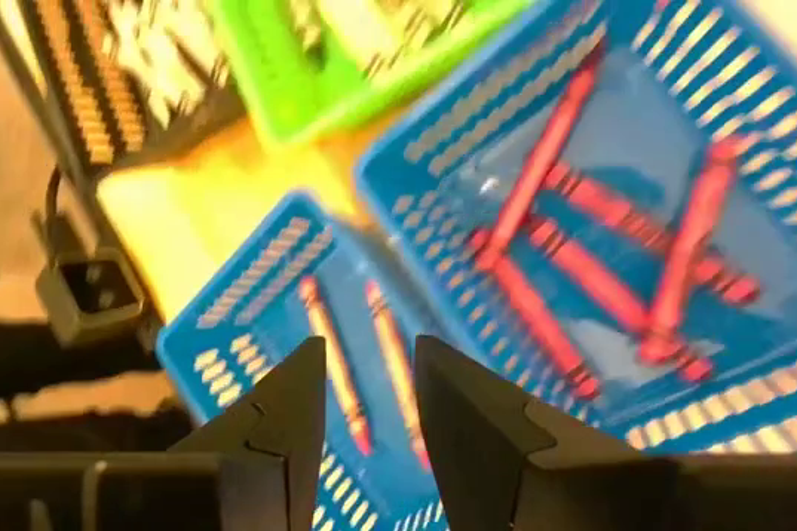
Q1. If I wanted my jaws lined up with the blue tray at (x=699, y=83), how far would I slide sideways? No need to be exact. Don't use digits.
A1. eleven centimetres right

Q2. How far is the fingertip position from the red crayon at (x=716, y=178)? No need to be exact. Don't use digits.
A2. thirteen centimetres

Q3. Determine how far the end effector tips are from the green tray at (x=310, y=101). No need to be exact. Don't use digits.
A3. fifteen centimetres

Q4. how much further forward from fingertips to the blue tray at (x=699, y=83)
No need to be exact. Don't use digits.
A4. seven centimetres

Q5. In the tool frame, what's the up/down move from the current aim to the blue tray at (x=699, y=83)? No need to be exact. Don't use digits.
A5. six centimetres up

